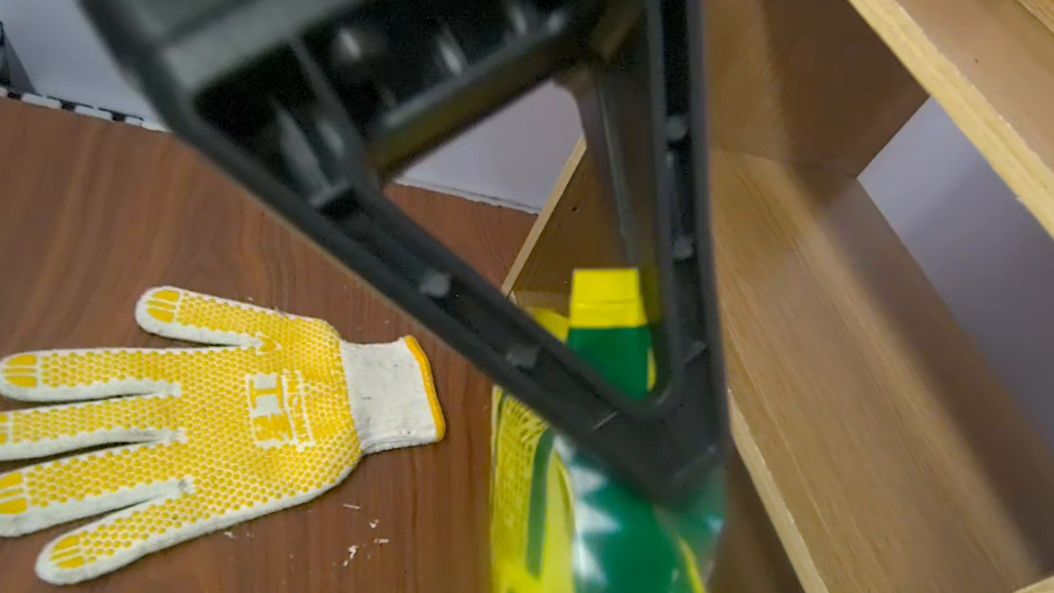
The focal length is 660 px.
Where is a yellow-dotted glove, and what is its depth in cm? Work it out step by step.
Pixel: (249, 423)
Endpoints: (149, 291), (233, 525)
Apparent span = √((233 − 149)² + (525 − 291)²) = 249 px
Real span ≈ 14.9 cm
Distance = focal length × real span / apparent span = 660 × 14.9 / 249 = 39.5 cm
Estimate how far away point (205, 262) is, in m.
0.455
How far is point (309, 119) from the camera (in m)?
0.079
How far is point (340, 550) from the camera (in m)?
0.381
